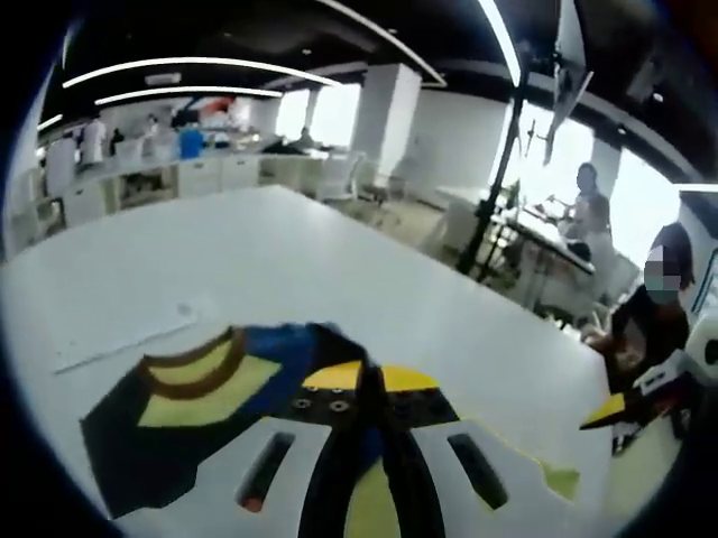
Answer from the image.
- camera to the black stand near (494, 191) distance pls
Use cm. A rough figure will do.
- The camera is 61 centimetres from the black stand near (494, 191).
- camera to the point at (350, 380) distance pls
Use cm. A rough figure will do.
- The camera is 10 centimetres from the point at (350, 380).
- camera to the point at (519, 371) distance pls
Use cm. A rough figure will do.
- The camera is 26 centimetres from the point at (519, 371).
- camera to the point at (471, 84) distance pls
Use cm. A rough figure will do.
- The camera is 320 centimetres from the point at (471, 84).
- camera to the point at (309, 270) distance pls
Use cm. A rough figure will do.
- The camera is 39 centimetres from the point at (309, 270).
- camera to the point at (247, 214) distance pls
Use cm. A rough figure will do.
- The camera is 55 centimetres from the point at (247, 214).
